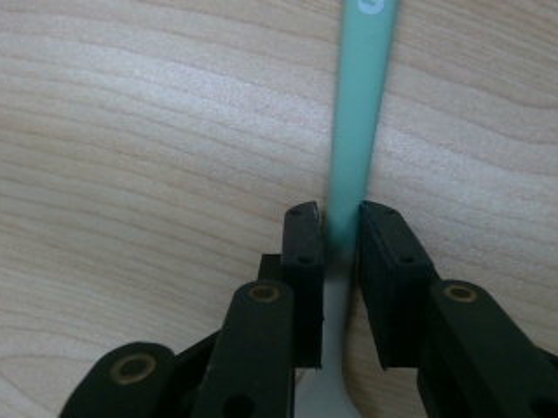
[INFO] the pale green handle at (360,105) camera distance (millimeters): 88
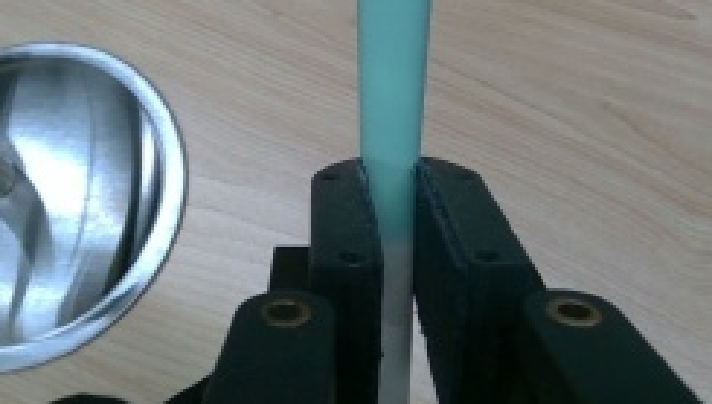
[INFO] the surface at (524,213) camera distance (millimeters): 258
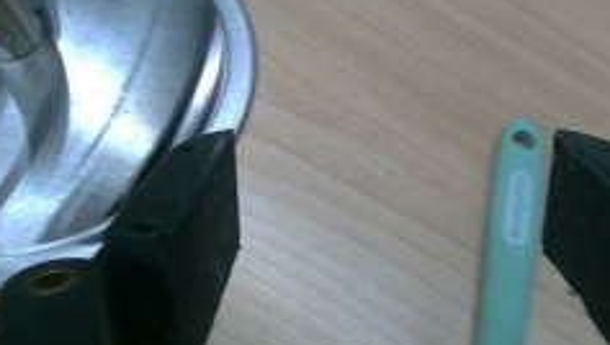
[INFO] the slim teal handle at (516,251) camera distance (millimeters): 161
